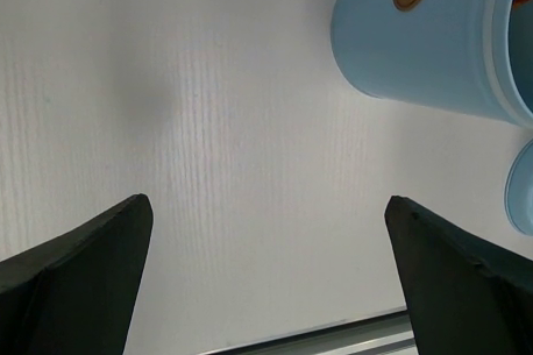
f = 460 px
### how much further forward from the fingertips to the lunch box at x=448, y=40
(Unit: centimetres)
10.9 cm

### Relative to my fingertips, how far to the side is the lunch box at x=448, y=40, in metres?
right 0.088 m

